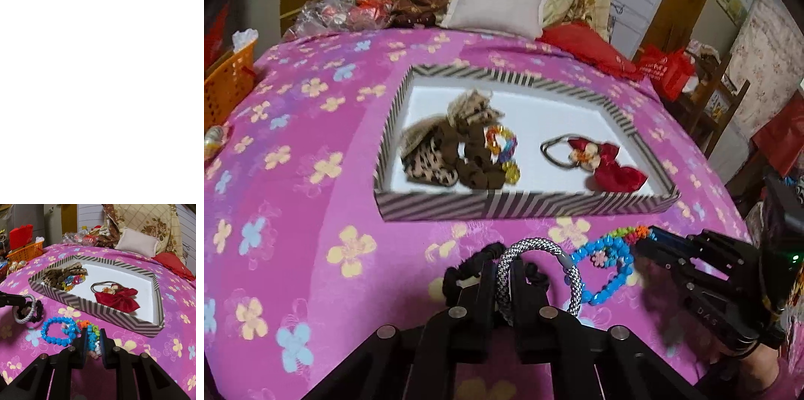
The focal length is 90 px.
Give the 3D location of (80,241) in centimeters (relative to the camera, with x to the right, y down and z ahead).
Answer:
(-18.7, -67.5, 86.2)

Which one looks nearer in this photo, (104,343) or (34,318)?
(104,343)

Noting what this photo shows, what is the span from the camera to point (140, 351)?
4.73 inches

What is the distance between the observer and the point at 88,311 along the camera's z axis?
16.2 cm

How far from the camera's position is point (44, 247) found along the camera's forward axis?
114.5cm

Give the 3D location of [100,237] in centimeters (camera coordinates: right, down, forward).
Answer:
(4.4, -70.9, 83.1)

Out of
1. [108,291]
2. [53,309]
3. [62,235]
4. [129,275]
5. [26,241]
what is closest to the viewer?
[53,309]

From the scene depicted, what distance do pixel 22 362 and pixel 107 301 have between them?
185 millimetres

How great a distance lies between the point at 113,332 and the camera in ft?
0.480

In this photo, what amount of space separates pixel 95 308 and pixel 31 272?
377mm

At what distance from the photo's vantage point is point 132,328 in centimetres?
14.1

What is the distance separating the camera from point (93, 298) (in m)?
0.204

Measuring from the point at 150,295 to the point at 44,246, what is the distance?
1.665 m

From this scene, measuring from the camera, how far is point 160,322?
12.7 centimetres

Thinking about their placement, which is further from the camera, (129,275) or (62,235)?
(62,235)

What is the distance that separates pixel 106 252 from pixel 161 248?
2.444ft

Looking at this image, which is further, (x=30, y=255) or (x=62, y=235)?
(x=62, y=235)

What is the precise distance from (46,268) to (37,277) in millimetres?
46

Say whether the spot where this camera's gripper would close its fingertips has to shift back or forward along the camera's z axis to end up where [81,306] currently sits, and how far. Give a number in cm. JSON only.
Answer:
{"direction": "forward", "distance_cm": 3.6}

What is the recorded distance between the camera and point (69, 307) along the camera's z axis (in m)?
0.181

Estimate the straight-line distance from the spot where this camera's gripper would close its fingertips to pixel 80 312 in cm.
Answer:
5.9

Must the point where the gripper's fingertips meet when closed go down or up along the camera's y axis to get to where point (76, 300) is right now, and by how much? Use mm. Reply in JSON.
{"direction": "up", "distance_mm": 47}

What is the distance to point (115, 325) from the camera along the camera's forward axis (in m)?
0.156

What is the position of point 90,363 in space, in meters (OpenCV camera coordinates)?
(-0.010, 0.084, 0.107)

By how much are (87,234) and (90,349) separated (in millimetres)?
1192

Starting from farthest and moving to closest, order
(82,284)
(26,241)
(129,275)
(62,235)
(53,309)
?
1. (62,235)
2. (26,241)
3. (129,275)
4. (82,284)
5. (53,309)

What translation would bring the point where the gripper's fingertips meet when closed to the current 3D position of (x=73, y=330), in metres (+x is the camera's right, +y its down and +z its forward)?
(-0.030, -0.001, 0.002)
